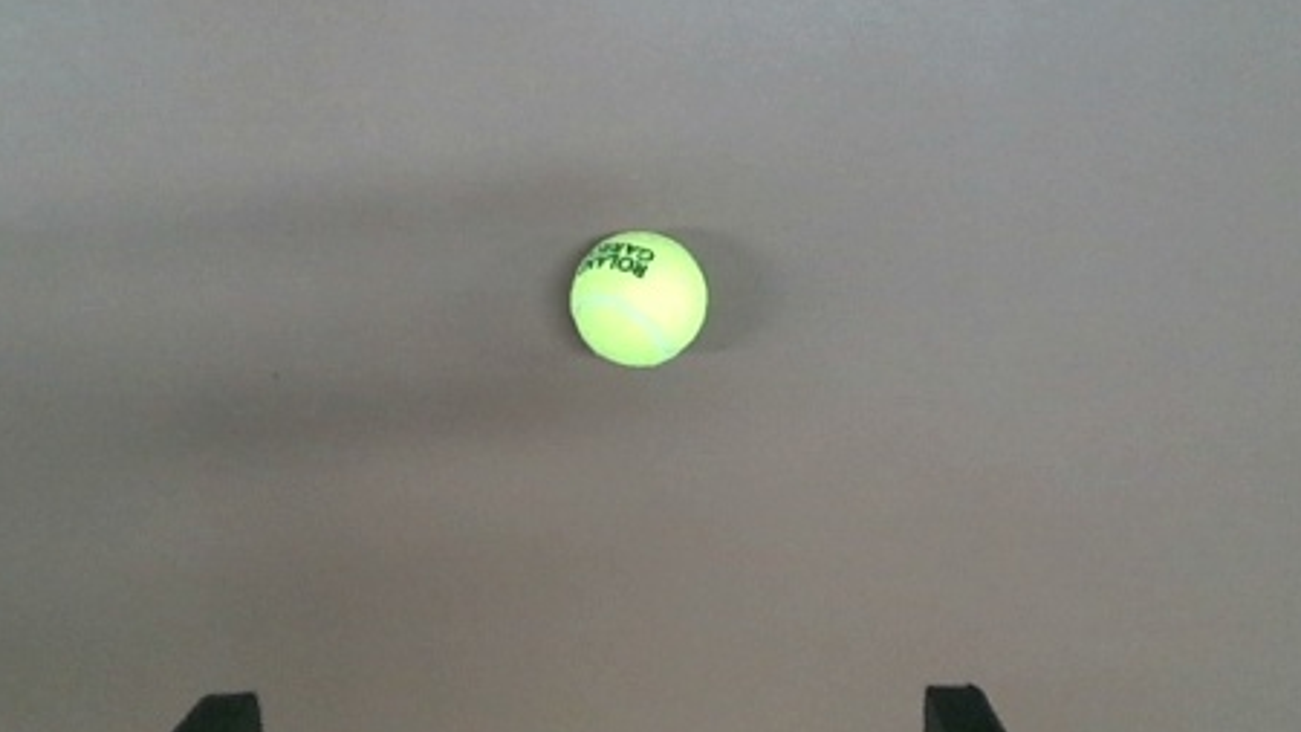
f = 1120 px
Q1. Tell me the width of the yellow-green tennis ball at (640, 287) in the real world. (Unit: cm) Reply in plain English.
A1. Maybe 6.7 cm.

